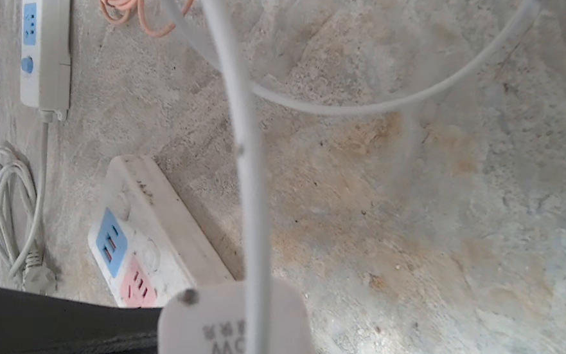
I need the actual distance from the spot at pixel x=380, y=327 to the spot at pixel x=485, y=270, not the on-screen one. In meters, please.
0.05m
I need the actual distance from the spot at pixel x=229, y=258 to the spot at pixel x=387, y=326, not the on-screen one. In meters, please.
0.10m
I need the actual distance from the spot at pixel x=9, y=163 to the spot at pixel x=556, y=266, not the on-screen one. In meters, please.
0.54m
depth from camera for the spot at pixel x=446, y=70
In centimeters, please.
17cm
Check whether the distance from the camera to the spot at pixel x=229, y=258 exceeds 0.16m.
yep
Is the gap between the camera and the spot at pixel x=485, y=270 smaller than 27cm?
yep
